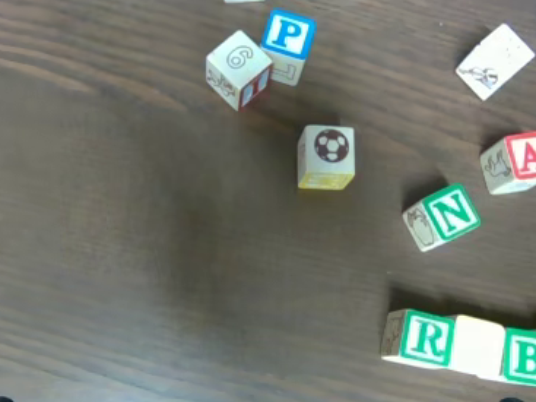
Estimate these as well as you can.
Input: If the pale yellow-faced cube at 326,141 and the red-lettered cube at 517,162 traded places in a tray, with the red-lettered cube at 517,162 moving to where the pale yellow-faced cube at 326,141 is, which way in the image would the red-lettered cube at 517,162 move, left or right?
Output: left
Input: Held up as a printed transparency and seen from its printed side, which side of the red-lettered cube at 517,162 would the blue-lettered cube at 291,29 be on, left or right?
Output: left
